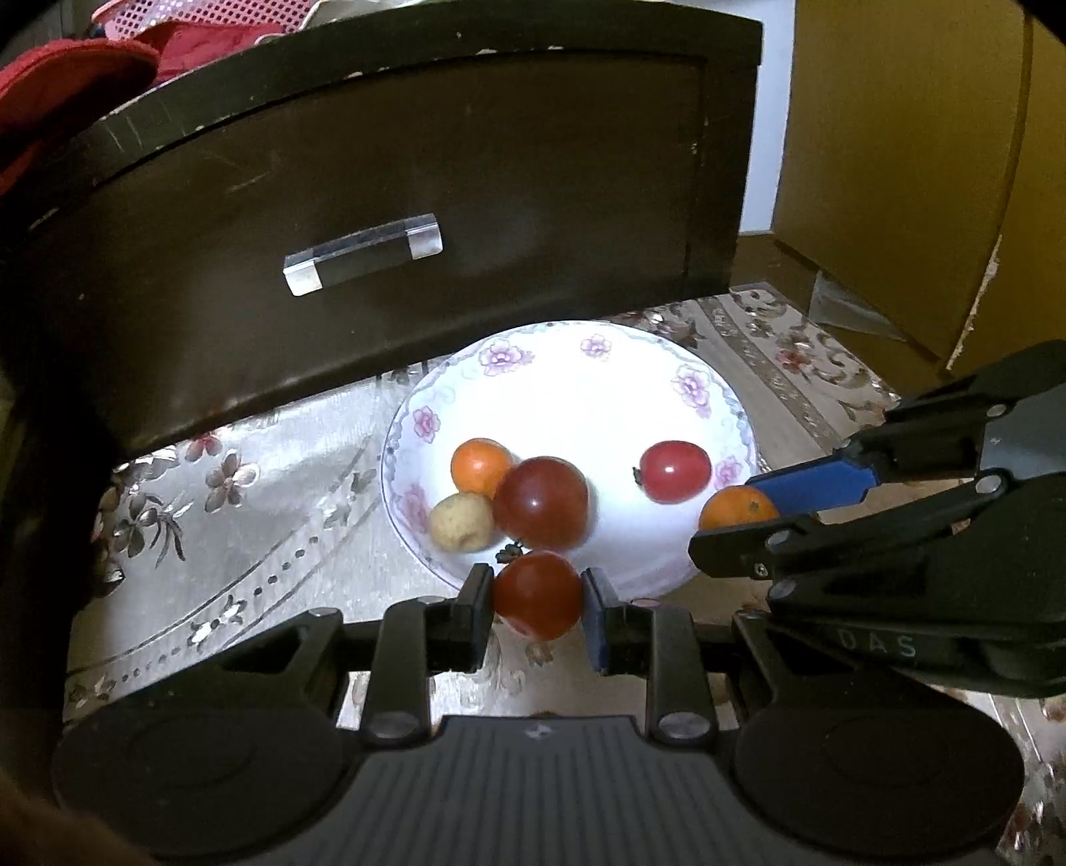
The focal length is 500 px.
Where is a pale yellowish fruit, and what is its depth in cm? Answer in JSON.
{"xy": [461, 521], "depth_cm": 20.1}
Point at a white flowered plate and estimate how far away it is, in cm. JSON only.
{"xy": [565, 373], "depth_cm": 28.4}
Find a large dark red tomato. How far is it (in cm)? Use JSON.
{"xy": [541, 502], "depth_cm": 19.6}
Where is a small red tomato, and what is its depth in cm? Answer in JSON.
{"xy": [536, 594], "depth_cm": 13.5}
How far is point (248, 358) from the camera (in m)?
0.268
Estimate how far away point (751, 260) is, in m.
0.827
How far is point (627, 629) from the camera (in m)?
0.103
